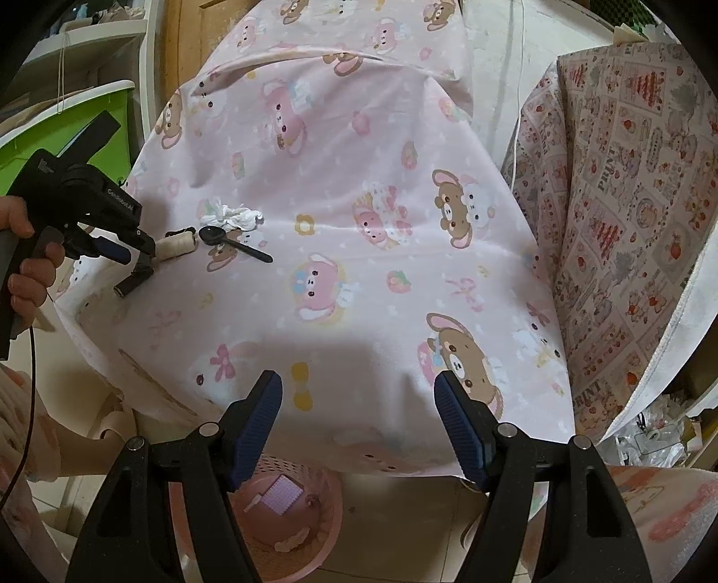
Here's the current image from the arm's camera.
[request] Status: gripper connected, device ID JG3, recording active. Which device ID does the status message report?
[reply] Device ID JG3
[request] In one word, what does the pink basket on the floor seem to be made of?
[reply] Plastic
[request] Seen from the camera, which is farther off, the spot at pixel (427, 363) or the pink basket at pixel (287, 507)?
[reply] The pink basket at pixel (287, 507).
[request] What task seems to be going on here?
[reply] Picking up small items with hand-held grippers
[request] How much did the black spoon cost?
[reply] The photo can't tell me what the black spoon cost.
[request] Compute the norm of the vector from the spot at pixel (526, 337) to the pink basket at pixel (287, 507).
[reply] Around 47.8 cm.
